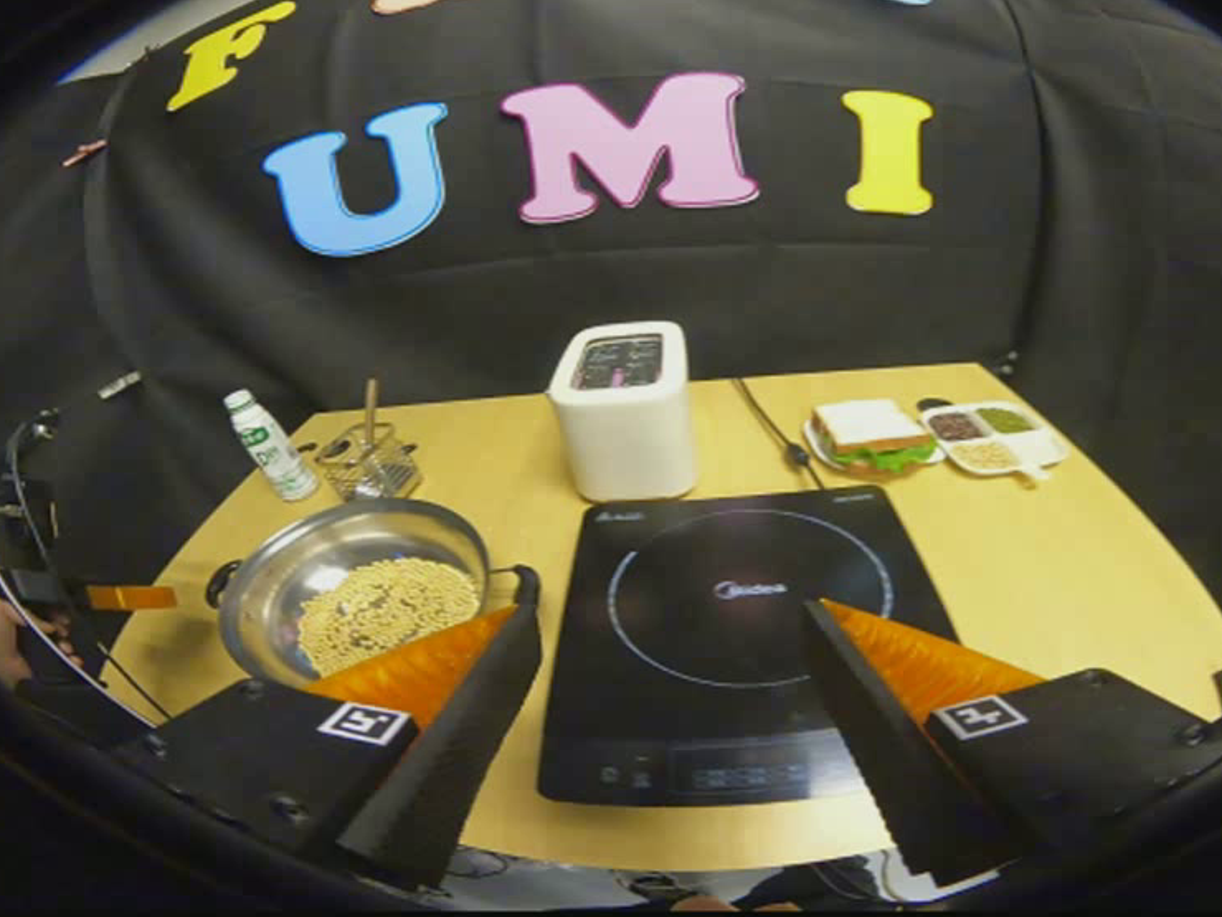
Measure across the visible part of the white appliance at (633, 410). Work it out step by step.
Real size ≈ 12.1 cm
Opposite edges: (559, 417), (689, 406)
Apparent size = √((689 - 559)² + (417 - 406)²) = 130 px
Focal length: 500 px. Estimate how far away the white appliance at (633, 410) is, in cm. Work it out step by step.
Depth = focal length × real size / apparent size = 500 × 12.1 / 130 = 46.5 cm
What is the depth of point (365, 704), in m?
0.078
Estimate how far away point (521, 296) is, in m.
0.767
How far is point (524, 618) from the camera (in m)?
0.140
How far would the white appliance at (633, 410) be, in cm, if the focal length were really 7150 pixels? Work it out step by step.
Depth = focal length × real size / apparent size = 7150 × 12.1 / 130 = 665.5 cm
